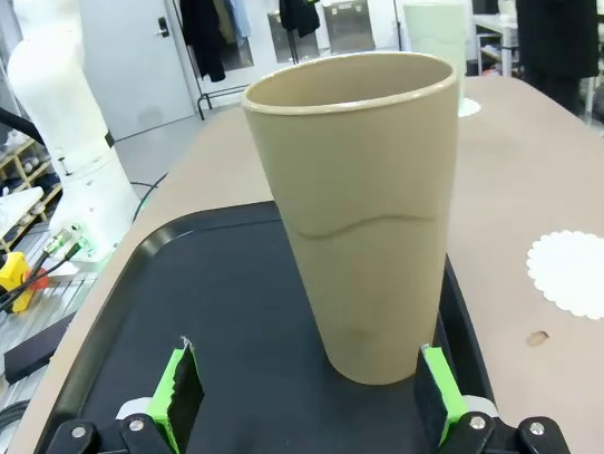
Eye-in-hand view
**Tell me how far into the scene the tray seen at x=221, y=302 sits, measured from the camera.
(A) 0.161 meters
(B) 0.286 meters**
(B)

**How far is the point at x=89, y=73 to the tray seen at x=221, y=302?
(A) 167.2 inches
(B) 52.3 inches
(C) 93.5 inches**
(A)

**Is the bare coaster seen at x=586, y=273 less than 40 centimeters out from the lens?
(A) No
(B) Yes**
(B)

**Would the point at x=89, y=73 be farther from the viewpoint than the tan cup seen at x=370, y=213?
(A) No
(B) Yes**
(B)

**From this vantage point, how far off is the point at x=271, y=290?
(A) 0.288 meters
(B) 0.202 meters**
(A)

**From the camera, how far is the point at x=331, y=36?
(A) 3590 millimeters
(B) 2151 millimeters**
(A)

